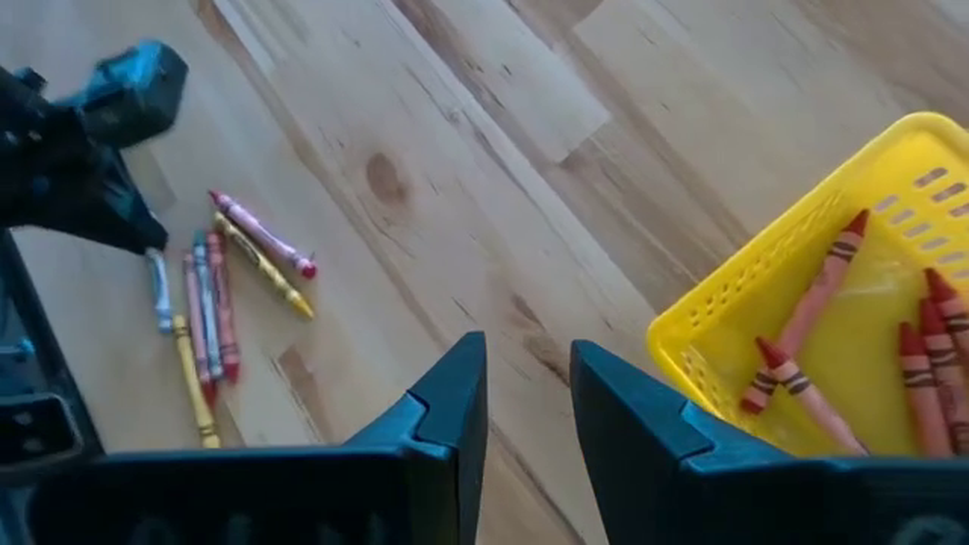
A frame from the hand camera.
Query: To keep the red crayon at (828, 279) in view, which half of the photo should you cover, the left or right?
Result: Left.
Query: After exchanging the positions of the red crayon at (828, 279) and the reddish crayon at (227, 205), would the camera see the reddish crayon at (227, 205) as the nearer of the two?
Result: Yes.
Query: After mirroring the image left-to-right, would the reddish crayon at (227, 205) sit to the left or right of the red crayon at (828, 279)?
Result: Right.
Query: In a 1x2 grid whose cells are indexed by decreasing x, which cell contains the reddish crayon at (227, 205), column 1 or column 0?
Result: Column 1.
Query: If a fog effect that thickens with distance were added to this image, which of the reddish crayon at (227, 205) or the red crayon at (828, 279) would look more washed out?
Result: The reddish crayon.
